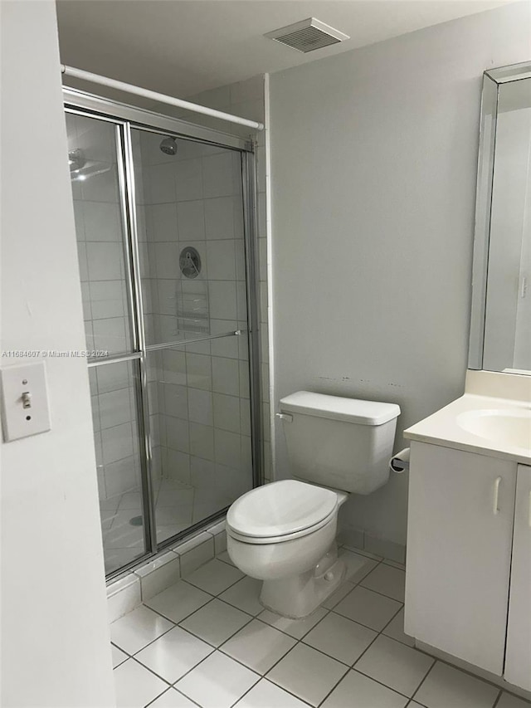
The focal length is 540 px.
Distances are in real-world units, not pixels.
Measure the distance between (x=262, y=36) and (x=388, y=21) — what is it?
17.4 inches

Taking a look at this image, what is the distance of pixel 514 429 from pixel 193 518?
4.89 ft

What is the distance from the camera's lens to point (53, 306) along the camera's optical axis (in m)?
0.86

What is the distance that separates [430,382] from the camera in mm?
2123

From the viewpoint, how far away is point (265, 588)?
6.89 feet

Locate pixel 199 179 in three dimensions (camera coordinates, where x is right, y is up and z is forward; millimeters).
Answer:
(-295, 779, 2426)

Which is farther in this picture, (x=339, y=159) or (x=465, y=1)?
(x=339, y=159)

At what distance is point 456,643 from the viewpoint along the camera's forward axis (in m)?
1.65

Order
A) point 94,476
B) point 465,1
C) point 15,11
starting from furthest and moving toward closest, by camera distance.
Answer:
point 465,1
point 94,476
point 15,11

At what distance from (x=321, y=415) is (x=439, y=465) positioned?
0.66m

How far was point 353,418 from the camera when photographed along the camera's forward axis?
210 centimetres

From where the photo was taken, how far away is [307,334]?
8.07 ft

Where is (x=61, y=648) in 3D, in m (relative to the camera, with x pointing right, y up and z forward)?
(-0.34, -0.50, 0.92)

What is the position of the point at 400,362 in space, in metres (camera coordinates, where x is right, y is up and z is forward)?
(0.55, -0.03, 2.19)

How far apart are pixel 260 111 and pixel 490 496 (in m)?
1.83

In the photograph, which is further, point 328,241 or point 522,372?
point 328,241

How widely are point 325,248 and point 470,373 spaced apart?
79 cm

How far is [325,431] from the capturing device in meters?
2.19

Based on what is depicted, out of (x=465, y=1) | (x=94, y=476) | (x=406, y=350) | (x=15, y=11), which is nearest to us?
(x=15, y=11)

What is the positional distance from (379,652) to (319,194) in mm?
1765

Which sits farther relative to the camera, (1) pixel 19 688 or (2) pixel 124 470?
(2) pixel 124 470

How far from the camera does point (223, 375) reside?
2.64 meters

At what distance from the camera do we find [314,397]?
2.33 meters
